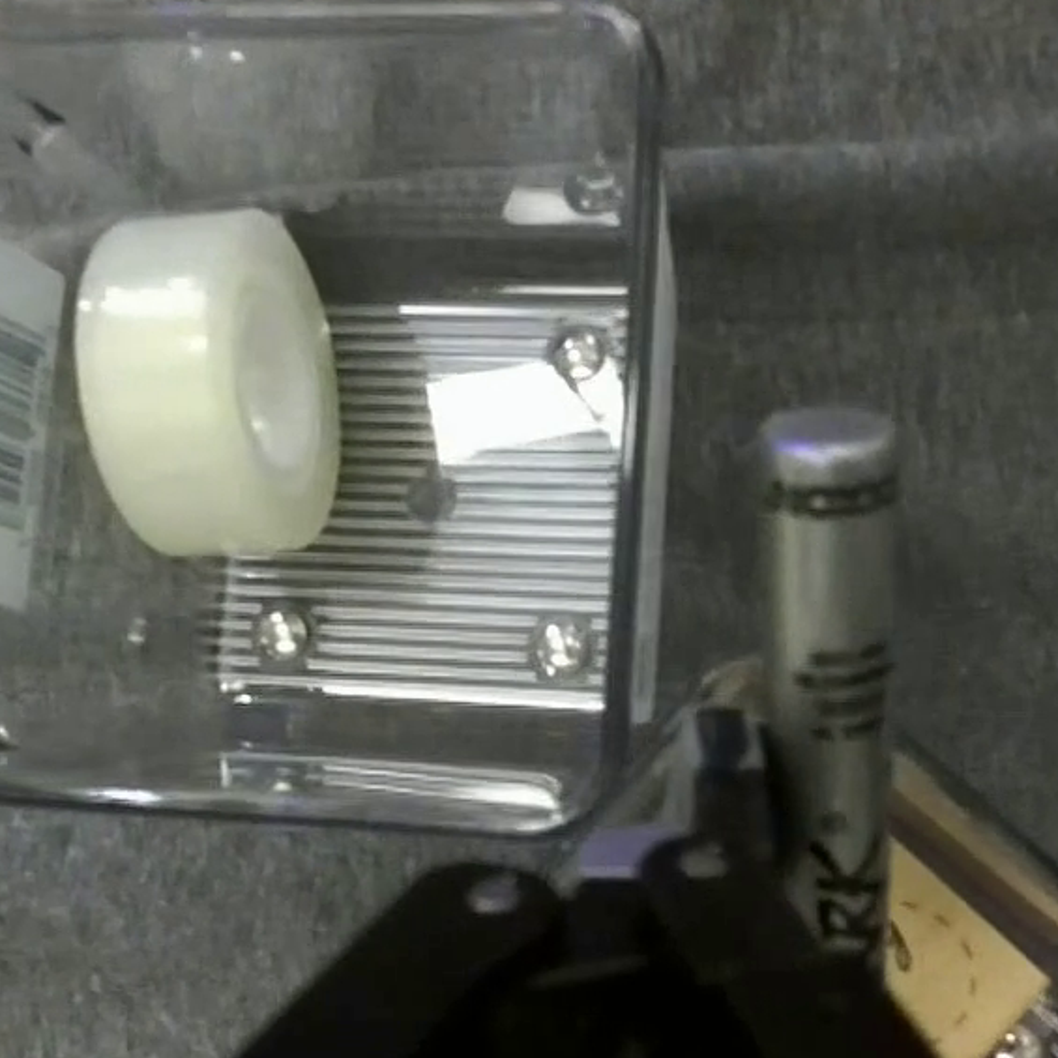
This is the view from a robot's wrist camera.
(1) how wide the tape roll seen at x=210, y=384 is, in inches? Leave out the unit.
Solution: 1.5
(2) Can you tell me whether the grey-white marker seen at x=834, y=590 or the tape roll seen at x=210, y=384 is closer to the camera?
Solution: grey-white marker
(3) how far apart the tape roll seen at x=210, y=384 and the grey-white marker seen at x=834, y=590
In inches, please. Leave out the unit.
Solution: 4.2
